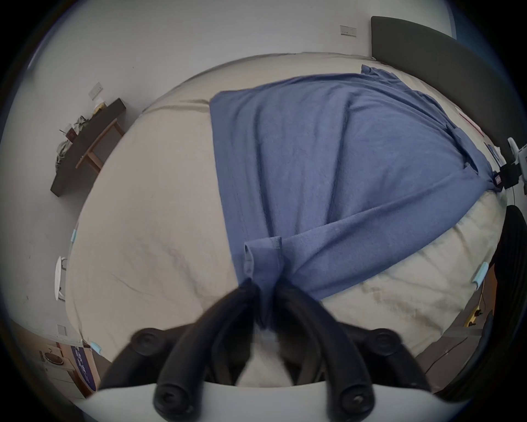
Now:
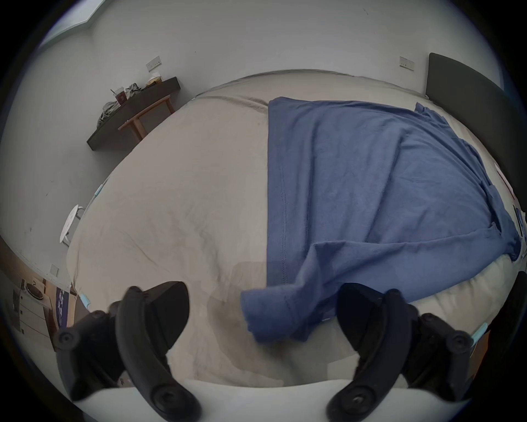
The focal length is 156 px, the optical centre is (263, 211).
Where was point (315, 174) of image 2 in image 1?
[263, 162]
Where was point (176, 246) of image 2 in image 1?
[152, 271]
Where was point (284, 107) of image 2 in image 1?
[225, 101]
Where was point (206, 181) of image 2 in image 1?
[163, 198]
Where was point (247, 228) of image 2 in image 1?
[208, 234]
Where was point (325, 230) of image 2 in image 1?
[283, 217]
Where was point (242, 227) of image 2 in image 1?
[203, 234]
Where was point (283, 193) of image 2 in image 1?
[235, 190]
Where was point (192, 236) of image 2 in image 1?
[162, 256]
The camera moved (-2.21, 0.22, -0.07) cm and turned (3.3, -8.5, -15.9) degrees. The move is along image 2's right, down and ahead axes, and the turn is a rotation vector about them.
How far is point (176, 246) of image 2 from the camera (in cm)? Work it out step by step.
In image 1: (152, 271)
Lens distortion: too large to triangulate
Depth ≈ 15.9 cm
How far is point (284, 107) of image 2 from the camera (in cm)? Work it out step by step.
In image 1: (225, 101)
Lens distortion: too large to triangulate
Depth ≈ 33.2 cm
